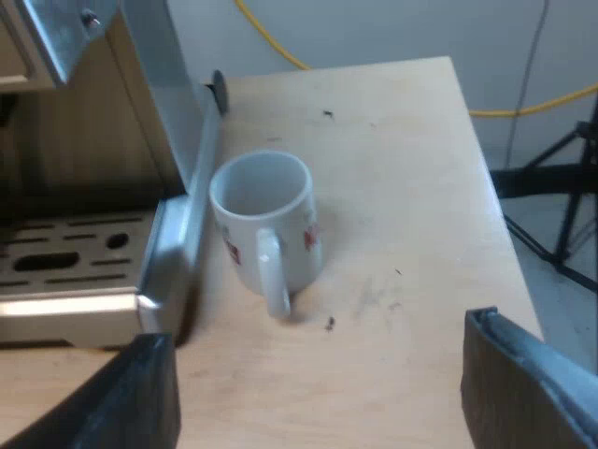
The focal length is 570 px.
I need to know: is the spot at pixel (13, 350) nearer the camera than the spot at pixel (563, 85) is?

yes

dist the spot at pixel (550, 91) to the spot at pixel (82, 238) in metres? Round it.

1.11 m

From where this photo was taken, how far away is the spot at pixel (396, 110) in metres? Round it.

0.66 m

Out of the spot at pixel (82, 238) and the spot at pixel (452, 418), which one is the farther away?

the spot at pixel (82, 238)

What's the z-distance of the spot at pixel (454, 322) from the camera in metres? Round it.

0.46 m

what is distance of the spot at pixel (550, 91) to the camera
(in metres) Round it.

1.27 m

